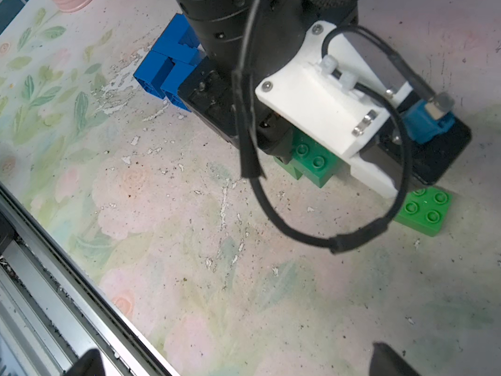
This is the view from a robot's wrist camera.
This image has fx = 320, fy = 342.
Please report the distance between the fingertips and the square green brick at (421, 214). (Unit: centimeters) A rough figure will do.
Approximately 22 centimeters.

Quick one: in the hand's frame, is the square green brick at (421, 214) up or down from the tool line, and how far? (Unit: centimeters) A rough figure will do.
Down 5 centimeters.

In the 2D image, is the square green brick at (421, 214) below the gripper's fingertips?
No.

